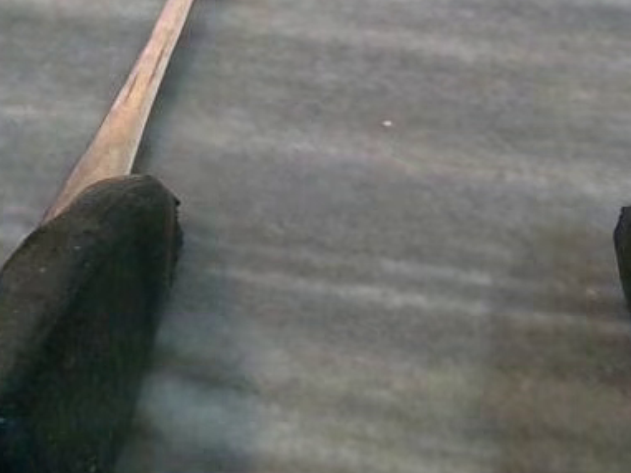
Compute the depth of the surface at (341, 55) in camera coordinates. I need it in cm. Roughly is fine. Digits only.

13

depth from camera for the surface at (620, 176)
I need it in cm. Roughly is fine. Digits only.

12

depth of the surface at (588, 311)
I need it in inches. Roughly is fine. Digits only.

4

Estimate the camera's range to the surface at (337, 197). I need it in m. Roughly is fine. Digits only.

0.11

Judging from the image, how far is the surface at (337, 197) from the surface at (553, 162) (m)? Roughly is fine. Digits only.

0.04

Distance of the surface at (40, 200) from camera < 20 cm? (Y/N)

Y

